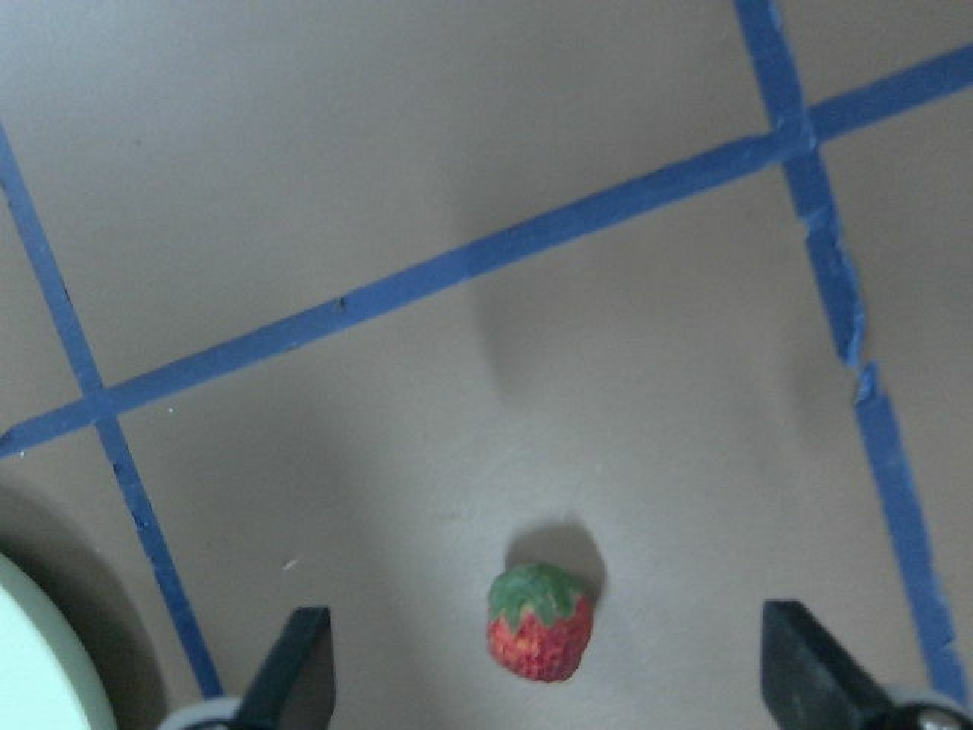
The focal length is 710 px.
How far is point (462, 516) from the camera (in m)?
0.22
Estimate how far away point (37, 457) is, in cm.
25.4
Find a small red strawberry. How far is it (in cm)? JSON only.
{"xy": [541, 616], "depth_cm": 20.1}
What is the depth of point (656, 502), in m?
0.21
